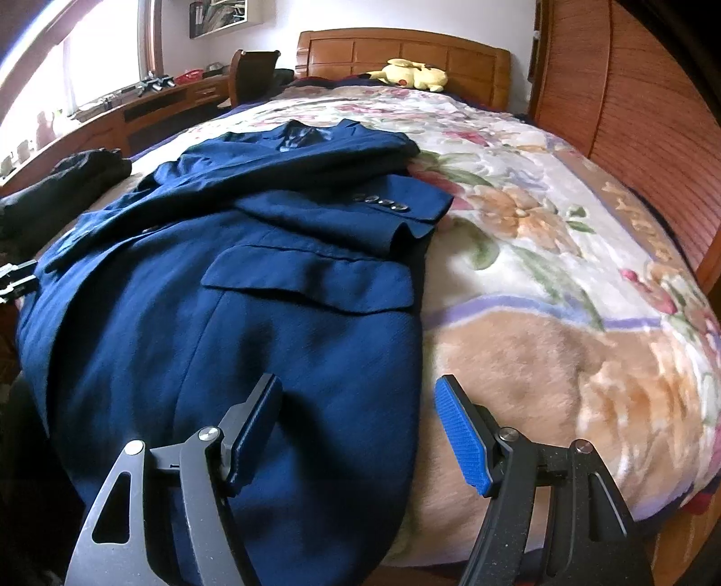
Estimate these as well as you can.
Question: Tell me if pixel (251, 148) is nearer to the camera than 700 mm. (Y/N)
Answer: Y.

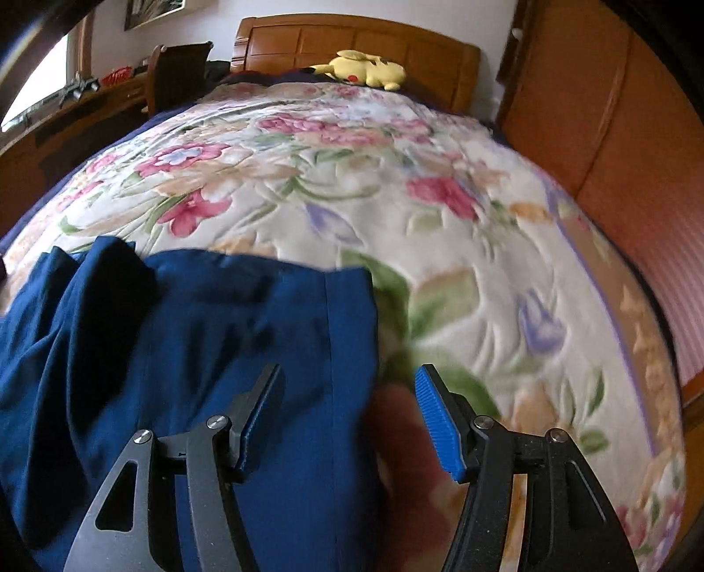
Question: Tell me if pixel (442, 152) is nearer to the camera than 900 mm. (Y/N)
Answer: Y.

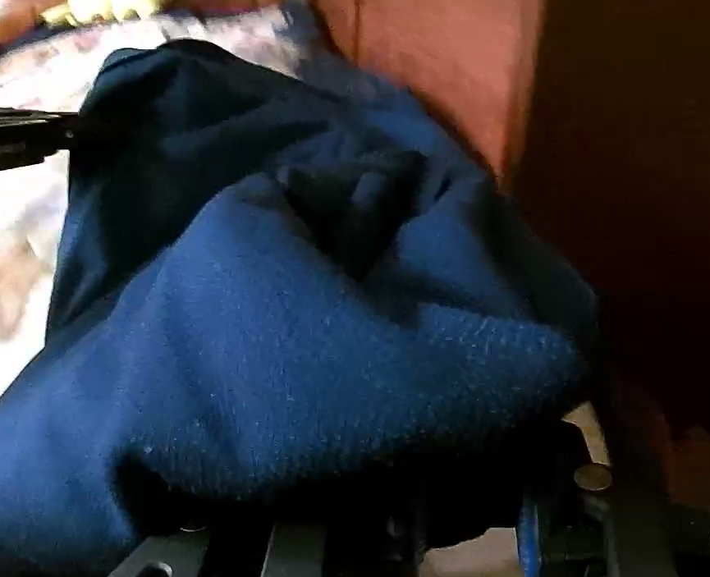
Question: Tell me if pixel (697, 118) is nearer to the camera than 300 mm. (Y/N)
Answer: N.

